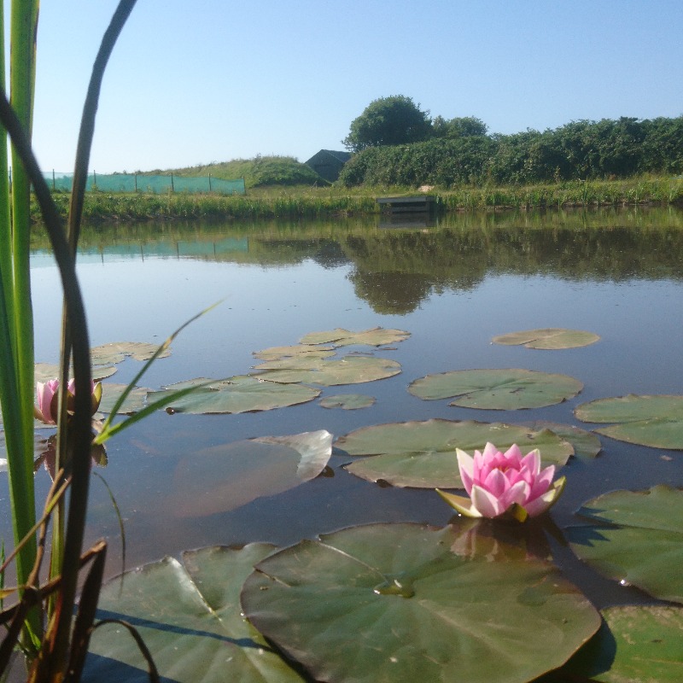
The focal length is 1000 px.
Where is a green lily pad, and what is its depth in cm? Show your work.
Pixel: (437, 450)
Endpoints: (336, 446), (569, 443)
Size in pixels = sqrt((569 - 336)^2 + (446 - 443)^2) = 233 px
True size ≈ 21.9 cm
Depth = focal length * true size / size in pixels = 1000 * 21.9 / 233 = 94.0 cm
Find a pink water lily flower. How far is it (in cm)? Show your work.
Pixel: (505, 484)
Endpoints: (437, 489), (563, 484)
Size in pixels = sqrt((563 - 437)^2 + (489 - 484)^2) = 126 px
True size ≈ 11.6 cm
Depth = focal length * true size / size in pixels = 1000 * 11.6 / 126 = 92.1 cm
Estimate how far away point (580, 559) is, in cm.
90.6
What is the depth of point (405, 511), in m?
0.923
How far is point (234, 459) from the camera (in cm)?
94.7
